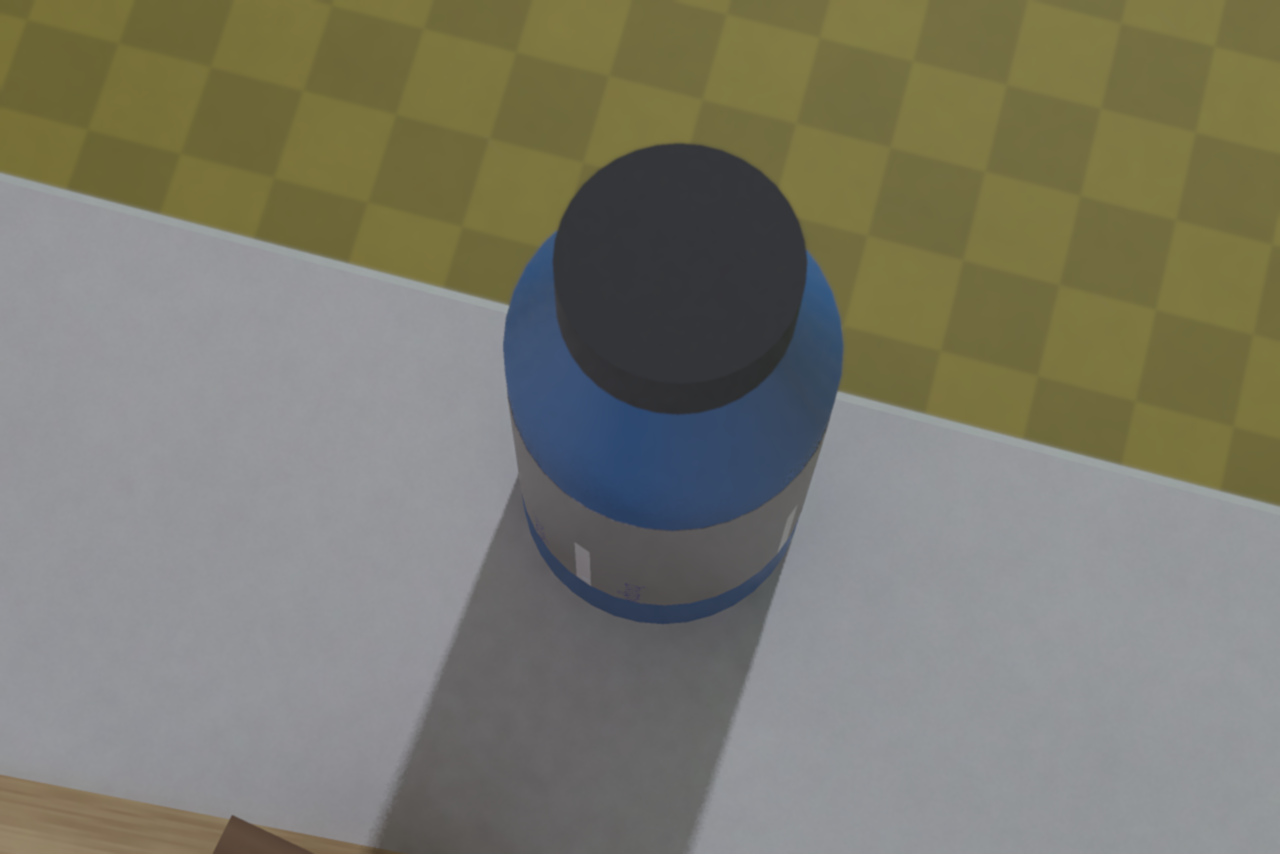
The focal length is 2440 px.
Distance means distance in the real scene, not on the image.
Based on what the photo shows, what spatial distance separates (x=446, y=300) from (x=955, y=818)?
0.379 feet

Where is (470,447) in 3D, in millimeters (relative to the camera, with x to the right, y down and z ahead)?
(-27, 3, 390)

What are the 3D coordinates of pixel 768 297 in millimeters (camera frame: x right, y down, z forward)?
(15, -15, 286)

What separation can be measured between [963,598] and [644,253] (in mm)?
119

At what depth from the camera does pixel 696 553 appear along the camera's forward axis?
336 millimetres

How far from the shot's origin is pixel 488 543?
38.6 cm

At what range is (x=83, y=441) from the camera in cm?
39.0

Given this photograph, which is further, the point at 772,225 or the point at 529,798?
the point at 529,798

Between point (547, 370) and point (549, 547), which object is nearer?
point (547, 370)

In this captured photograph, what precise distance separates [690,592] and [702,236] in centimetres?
8.7

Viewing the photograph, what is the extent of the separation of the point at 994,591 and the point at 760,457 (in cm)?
8.9

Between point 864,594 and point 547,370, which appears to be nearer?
point 547,370

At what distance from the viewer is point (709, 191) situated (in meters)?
0.290

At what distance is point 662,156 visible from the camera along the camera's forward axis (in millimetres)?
291

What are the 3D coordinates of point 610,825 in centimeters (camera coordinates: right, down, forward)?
(-0.5, 6.1, 37.4)

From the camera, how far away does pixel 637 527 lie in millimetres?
322

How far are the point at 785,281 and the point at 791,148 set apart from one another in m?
0.902

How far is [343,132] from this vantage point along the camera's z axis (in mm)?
1179

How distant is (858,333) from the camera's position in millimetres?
1153

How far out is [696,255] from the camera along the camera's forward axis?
0.287 m

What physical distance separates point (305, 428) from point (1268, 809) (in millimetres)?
162
